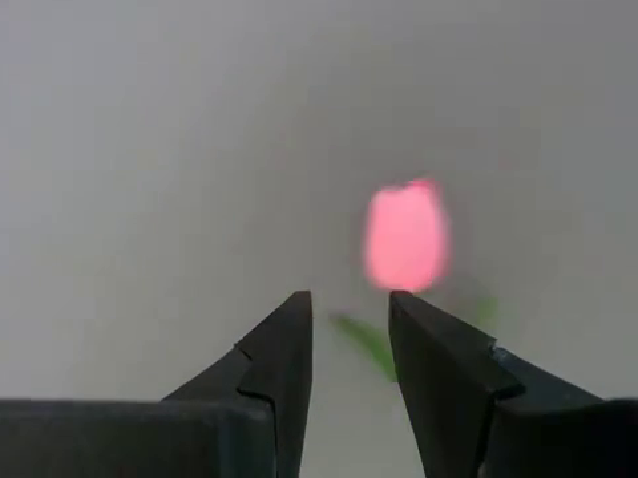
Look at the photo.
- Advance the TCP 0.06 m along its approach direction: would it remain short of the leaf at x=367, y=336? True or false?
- true
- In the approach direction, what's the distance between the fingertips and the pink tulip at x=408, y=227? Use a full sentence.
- Along where the gripper points, the separation between its tips and the pink tulip at x=408, y=227 is 0.083 m.
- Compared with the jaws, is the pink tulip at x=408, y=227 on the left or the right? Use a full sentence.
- Relative to the end effector, the pink tulip at x=408, y=227 falls on the right.
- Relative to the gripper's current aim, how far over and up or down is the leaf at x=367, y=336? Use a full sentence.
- Centering the claw on the leaf at x=367, y=336 means moving it 0.017 m right and 0.057 m down.
